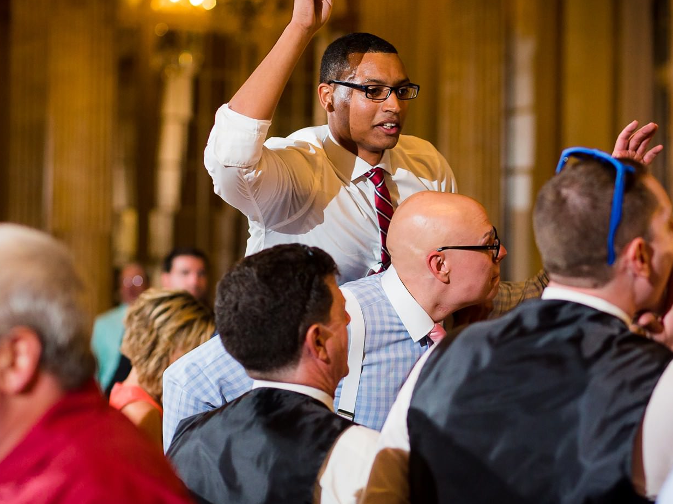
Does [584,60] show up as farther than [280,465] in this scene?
Yes

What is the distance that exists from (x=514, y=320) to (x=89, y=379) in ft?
2.51

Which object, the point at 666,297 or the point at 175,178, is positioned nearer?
the point at 666,297

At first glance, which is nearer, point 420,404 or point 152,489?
point 152,489

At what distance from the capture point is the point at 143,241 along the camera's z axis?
13859 mm

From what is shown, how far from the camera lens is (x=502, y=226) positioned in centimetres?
1240

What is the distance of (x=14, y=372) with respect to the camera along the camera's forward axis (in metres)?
1.66

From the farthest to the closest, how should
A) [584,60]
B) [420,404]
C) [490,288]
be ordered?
1. [584,60]
2. [490,288]
3. [420,404]

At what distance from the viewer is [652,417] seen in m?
1.79

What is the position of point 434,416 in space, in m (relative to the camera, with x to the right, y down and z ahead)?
(0.19, 0.31, 1.98)

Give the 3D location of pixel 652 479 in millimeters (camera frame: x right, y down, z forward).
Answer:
(553, 399, 1823)

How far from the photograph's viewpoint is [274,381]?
7.25 ft

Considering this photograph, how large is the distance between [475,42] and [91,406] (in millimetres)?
10304

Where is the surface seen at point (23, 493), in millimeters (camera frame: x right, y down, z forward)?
(-468, 362, 1605)

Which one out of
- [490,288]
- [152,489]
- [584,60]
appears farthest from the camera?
[584,60]

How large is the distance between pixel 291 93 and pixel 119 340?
8.05 metres

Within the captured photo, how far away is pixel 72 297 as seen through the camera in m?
1.69

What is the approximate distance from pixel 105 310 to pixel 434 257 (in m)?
9.75

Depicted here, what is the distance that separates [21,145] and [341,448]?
1104 cm

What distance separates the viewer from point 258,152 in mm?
2785

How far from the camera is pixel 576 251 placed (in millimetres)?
1909

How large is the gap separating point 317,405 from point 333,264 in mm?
305

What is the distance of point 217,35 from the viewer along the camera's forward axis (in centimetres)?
1405
